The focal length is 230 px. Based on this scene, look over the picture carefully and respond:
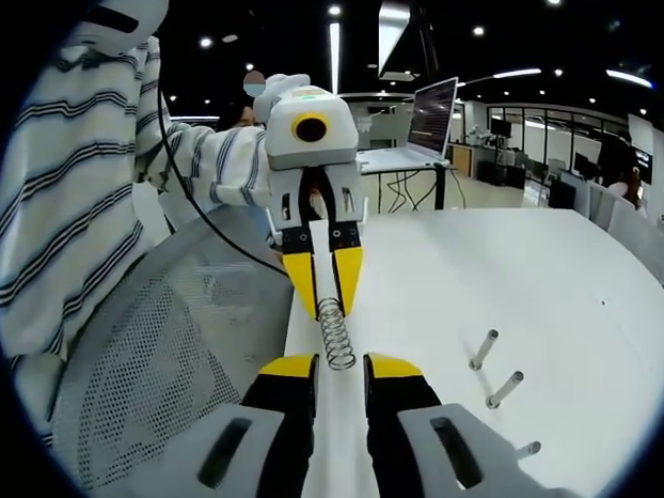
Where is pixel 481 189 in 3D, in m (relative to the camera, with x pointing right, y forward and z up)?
(2.716, 3.366, 1.106)

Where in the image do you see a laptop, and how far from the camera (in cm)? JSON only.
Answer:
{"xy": [433, 114], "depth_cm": 53.3}

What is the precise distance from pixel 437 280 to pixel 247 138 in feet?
1.16

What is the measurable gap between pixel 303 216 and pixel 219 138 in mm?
193

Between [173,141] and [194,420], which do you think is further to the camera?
[173,141]

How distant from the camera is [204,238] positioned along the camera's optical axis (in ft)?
0.86

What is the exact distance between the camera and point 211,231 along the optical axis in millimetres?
272

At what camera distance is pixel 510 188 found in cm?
347.8

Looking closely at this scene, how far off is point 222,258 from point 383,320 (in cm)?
23.2

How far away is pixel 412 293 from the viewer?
324 mm

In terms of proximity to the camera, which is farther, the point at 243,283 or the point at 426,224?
the point at 426,224

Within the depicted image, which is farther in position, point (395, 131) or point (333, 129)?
point (395, 131)

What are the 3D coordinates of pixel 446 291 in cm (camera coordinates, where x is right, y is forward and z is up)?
(17.8, 31.6, -6.5)

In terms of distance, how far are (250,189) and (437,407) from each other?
0.27 metres

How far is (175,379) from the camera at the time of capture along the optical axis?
0.15m

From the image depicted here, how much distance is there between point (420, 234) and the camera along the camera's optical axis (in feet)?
1.62

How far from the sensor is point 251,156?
0.26 meters

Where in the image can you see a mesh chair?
[169, 360]

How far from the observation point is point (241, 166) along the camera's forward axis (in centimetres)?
25.6
